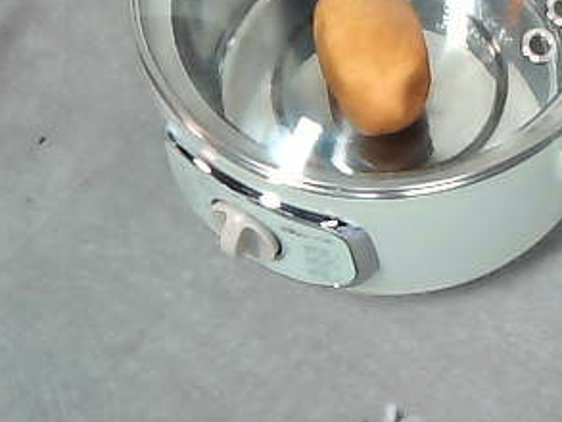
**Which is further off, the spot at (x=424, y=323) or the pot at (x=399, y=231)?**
the spot at (x=424, y=323)

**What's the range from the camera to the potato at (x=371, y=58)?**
17.1 inches

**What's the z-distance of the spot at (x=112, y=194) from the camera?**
21.5 inches

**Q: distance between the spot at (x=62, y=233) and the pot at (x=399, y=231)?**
9.2 inches

